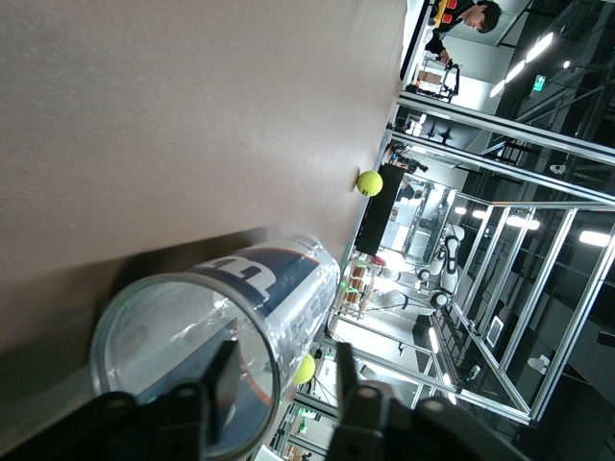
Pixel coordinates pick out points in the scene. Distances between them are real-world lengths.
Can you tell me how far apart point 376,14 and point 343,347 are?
0.455m

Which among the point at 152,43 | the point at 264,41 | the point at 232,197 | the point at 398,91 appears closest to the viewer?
the point at 152,43

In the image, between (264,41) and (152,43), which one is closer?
(152,43)

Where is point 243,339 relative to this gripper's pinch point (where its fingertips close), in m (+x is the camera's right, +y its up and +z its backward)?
(-0.029, 0.001, -0.053)

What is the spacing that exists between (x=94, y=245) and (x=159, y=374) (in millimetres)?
82

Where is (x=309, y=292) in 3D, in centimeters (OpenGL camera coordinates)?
(0.0, -3.1, -20.2)

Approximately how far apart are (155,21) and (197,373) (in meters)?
0.162

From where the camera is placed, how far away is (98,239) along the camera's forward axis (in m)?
0.126

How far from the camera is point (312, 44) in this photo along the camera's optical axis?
0.893 ft

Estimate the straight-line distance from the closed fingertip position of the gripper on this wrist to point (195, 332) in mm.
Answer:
68

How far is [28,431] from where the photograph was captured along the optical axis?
0.412ft

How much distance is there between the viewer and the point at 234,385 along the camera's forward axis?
162 mm

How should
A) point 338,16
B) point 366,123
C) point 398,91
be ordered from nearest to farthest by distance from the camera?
point 338,16
point 366,123
point 398,91

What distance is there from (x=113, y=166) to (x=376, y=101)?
28.68 inches

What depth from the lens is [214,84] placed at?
0.163m

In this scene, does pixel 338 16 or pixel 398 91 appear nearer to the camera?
pixel 338 16

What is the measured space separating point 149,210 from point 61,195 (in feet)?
0.145

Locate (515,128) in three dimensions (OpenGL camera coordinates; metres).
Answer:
(0.652, 0.339, -1.175)

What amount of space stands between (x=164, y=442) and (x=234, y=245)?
6.87 inches

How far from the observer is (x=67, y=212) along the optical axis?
0.359 ft

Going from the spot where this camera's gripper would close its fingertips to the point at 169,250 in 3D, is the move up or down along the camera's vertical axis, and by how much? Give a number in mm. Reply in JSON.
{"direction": "up", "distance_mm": 55}

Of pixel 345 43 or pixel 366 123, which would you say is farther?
pixel 366 123

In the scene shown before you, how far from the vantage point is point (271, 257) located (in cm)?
19.9

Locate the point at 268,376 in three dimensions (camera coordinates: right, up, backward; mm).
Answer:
(-21, -70, -183)

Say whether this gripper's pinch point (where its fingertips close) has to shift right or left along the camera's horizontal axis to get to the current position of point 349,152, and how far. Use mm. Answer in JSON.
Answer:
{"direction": "right", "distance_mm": 78}

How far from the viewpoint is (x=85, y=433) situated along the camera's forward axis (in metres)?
0.098

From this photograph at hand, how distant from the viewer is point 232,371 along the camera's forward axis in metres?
0.153
